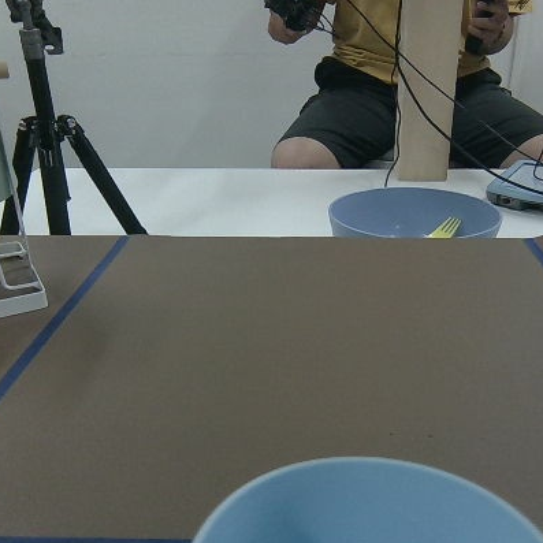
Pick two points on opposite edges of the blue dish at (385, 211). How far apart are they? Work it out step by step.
Physical span: about 19.7 cm
Edge pixels: (328, 212), (499, 212)
Span in pixels = 499 - 328 = 171 px
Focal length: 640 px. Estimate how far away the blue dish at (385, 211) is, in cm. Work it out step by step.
Distance from the camera = focal length * physical span / span in pixels = 640 * 19.7 / 171 = 73.7 cm
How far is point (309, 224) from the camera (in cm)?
97.8
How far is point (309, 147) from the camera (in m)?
1.305
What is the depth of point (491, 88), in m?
1.508
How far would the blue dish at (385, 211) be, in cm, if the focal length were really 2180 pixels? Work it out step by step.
Distance from the camera = focal length * physical span / span in pixels = 2180 * 19.7 / 171 = 251.1 cm
